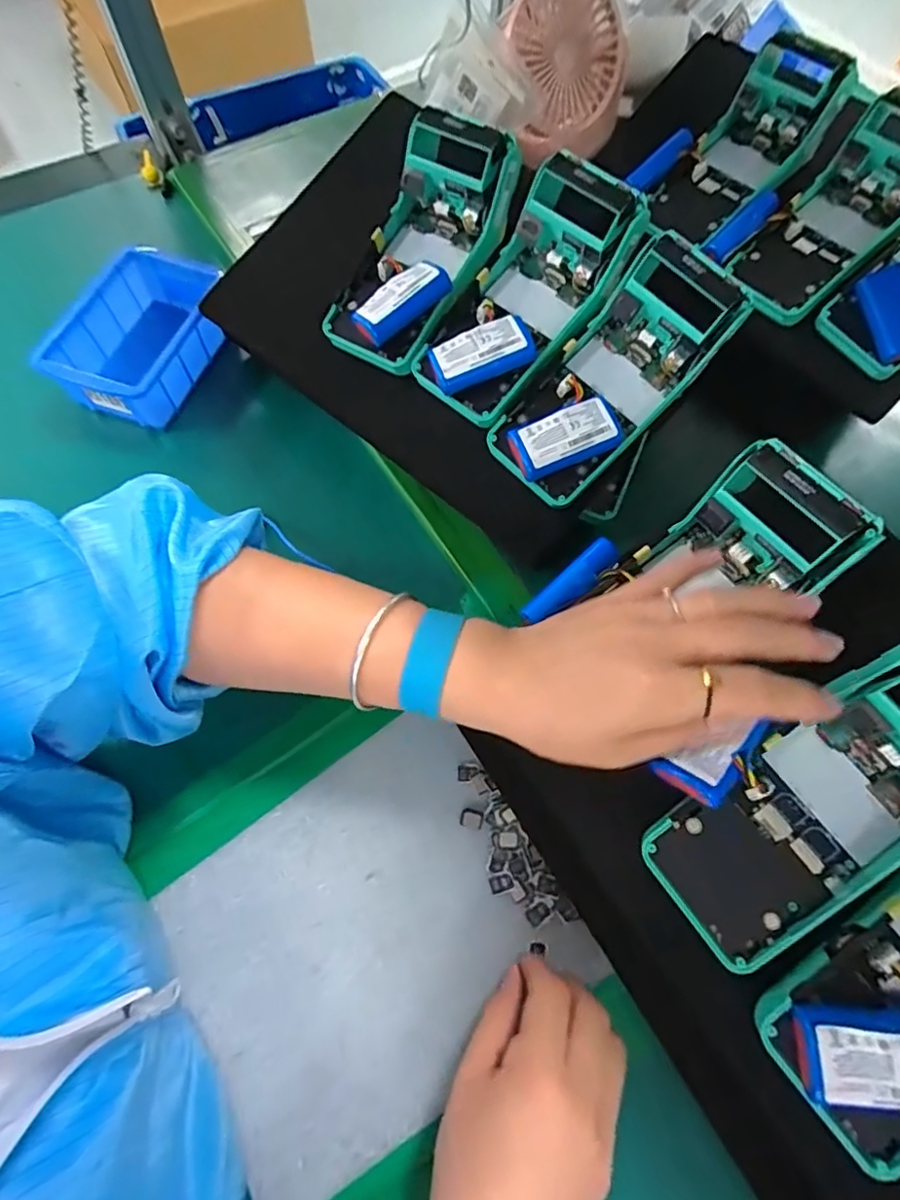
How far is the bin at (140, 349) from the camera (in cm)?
47.3
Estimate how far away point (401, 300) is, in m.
0.381
